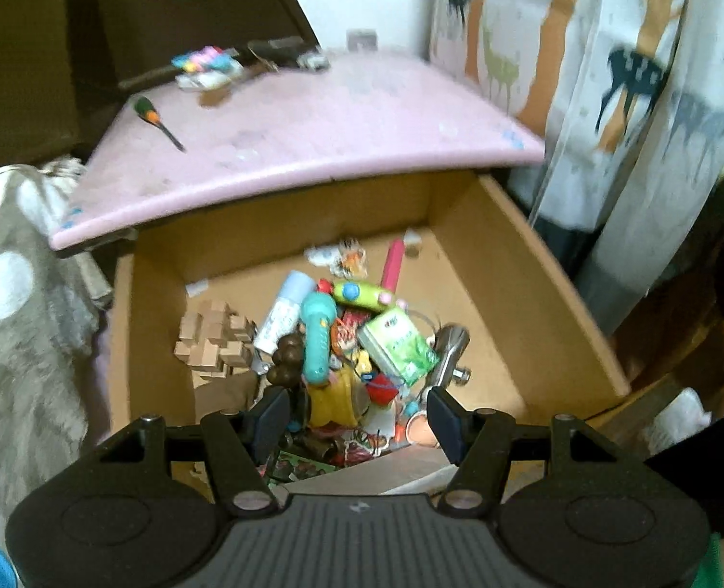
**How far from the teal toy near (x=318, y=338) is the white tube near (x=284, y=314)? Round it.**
0.06 meters

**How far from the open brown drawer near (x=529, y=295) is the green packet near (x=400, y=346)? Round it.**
0.13 meters

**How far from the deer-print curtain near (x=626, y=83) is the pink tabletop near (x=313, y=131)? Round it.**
0.32 meters

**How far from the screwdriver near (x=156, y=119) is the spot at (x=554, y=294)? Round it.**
0.45 meters

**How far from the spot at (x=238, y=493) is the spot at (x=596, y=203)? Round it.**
0.45 meters

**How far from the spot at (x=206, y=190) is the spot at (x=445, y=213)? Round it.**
0.28 meters

